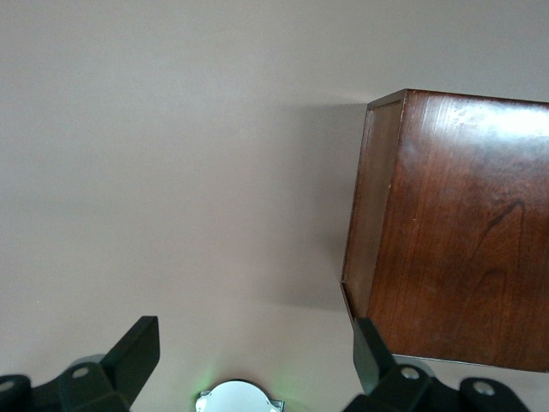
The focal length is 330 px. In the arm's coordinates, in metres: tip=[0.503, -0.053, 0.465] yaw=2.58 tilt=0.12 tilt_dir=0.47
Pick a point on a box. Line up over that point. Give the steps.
Box: pixel (455, 231)
Where the gripper would land: (286, 196)
Gap right in the image ≈ 0.215 m
Gap up in the image ≈ -0.016 m
Image right, in the arm's axes = (cos(yaw), sin(yaw)) = (cos(2.58), sin(2.58)) = (-0.846, 0.533)
Image up, in the arm's axes = (-sin(yaw), cos(yaw)) = (-0.533, -0.846)
Move = gap right × image right + gap up × image up = 0.215 × (-0.846, 0.533) + (-0.016) × (-0.533, -0.846) = (-0.173, 0.128) m
New position = tip + move = (0.503, -0.053) + (-0.173, 0.128) = (0.330, 0.075) m
Distance to move = √((-0.173)² + 0.128²) = 0.215 m
Lined up to begin with (within 0.02 m)? 0.215 ≥ 0.02, so no
